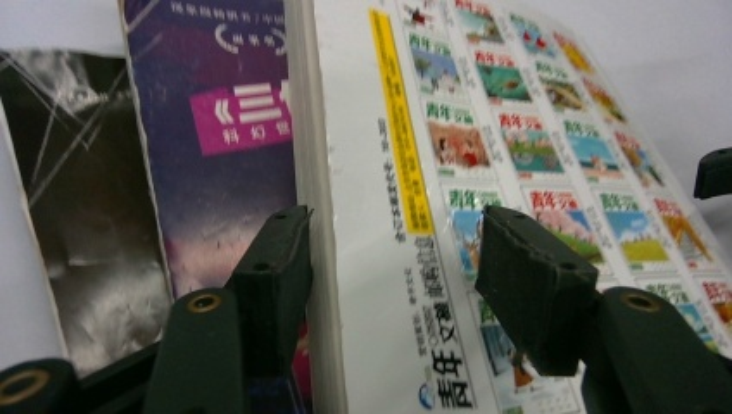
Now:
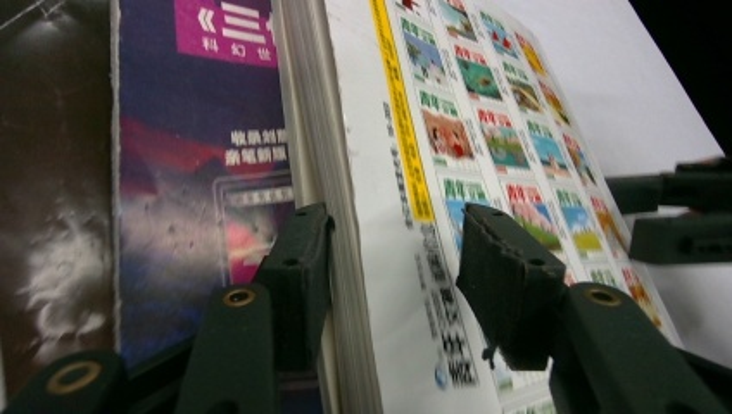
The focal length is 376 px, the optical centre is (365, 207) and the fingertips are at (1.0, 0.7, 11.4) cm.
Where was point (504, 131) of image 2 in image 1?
[533, 135]
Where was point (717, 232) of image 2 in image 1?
out of view
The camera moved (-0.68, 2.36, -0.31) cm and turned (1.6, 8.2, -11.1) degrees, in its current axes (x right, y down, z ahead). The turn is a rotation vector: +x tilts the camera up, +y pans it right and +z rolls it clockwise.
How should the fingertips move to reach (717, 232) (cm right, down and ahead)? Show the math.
In image 1: out of view, so can't triangulate
Depth: about 16.4 cm
Right of the camera = (x - centre x) * depth / focal length = (717 - 365) * 16.4 / 376 = 15.4 cm
Down from the camera = (y - centre y) * depth / focal length = (232 - 207) * 16.4 / 376 = 1.1 cm
Offset = (right, down, depth) - fingertips = (15.4, 1.1, 16.4) - (1.0, 0.7, 11.4) = (14.4, 0.4, 5.0) cm
If I closed now, would that point be between the fingertips? no
